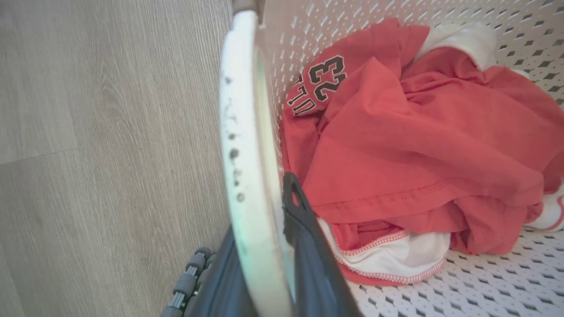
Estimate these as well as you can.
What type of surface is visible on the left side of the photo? A grey wood-look floor
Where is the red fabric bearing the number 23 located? The red fabric is inside the white perforated basket.
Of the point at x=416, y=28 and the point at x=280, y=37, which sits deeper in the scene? The point at x=416, y=28.
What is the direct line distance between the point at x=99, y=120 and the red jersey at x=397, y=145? 43.2 centimetres.
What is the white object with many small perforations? A laundry basket
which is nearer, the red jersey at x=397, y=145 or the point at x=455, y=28 The red jersey at x=397, y=145.
